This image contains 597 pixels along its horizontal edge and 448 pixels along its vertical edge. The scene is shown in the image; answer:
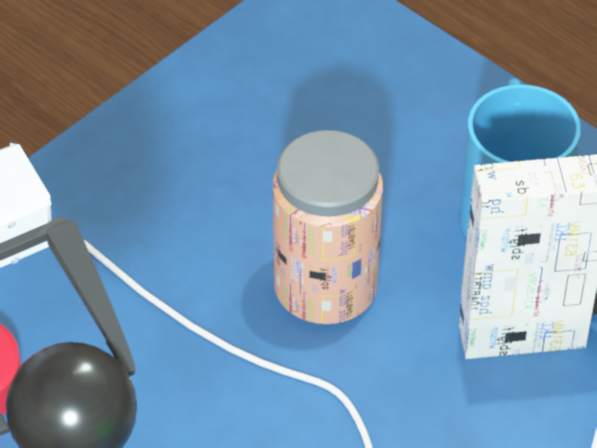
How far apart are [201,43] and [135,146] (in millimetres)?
127

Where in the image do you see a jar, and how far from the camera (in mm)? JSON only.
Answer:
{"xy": [326, 227], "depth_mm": 1468}

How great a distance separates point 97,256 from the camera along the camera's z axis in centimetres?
159.9

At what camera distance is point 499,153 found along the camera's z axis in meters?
1.62

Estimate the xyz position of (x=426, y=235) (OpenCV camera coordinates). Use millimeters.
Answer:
(100, 9, 1618)

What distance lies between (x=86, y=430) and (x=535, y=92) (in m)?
0.65

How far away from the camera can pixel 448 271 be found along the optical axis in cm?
159.5

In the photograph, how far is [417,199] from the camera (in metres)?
1.64

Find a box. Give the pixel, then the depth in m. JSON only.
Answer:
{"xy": [530, 257], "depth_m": 1.456}

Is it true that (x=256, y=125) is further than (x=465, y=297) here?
Yes

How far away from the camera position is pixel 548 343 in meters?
1.54

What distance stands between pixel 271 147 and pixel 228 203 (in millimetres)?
69

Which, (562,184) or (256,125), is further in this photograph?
(256,125)

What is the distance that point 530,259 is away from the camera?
1457mm

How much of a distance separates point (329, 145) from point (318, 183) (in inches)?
1.47

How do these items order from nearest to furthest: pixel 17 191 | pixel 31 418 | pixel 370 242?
pixel 31 418, pixel 17 191, pixel 370 242

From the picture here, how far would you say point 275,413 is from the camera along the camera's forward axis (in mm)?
1510

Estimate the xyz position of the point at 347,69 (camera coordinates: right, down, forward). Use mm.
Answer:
(41, -129, 1734)

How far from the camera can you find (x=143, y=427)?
1.50 metres
